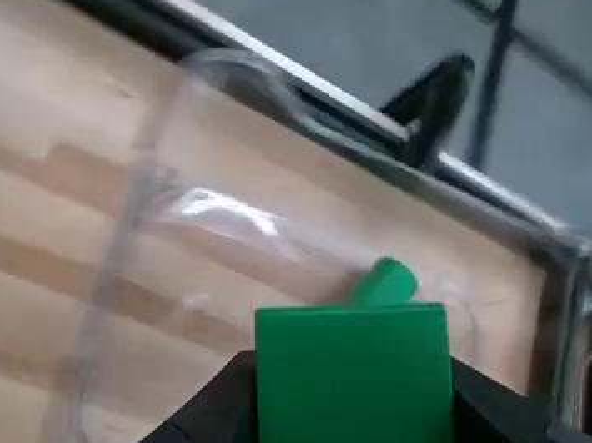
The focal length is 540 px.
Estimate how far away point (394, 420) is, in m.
0.082
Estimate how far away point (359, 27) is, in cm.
152.8
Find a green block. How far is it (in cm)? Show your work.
Position in the image: (352, 363)
Endpoints: (257, 404), (450, 397)
Apparent size = √((450 - 257)² + (404 - 397)²) = 193 px
Actual size ≈ 3.0 cm
Distance = focal length × actual size / apparent size = 540 × 3.0 / 193 = 8.4 cm
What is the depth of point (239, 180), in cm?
30.6
